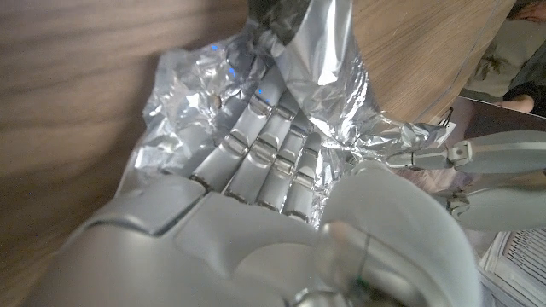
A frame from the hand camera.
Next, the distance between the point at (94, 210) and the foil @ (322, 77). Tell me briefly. My estimate is 12.6 cm.
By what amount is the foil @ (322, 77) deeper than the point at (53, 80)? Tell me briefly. Around 3.0 cm deeper.
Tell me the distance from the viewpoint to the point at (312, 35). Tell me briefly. Its depth is about 8.3 cm.
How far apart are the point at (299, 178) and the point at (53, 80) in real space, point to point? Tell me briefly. The distance is about 10.3 cm.
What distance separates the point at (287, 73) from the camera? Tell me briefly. The point at (287, 73) sits about 9.2 cm away.
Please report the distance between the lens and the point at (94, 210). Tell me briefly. It's roughly 9.1 cm from the lens.
